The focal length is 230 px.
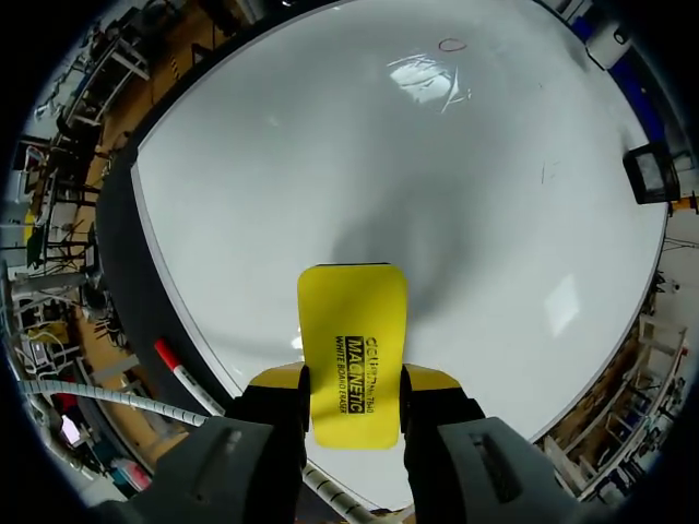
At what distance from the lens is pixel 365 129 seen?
0.15 meters

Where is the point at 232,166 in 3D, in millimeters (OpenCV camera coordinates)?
(-102, -83, 158)

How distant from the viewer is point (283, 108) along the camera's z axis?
0.15m

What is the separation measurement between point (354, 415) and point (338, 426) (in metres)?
0.01

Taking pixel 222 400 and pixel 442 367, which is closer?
pixel 442 367

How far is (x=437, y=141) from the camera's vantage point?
0.476ft

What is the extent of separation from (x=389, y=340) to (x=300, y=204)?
0.366 feet

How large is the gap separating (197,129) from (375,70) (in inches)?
7.04

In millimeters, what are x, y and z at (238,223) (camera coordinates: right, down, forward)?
(-90, -34, 160)

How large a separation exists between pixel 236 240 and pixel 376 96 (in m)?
0.16

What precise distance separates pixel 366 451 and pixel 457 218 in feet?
0.71

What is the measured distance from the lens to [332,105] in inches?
5.87

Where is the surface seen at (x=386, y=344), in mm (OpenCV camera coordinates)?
(13, 32, 90)

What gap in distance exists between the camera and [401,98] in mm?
145

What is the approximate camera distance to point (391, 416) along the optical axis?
93 mm

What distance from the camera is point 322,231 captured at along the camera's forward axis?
15.6 cm

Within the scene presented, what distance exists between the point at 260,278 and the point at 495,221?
180mm

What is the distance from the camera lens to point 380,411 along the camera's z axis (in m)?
0.09

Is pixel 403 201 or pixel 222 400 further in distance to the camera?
pixel 222 400

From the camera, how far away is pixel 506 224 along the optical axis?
0.476 feet
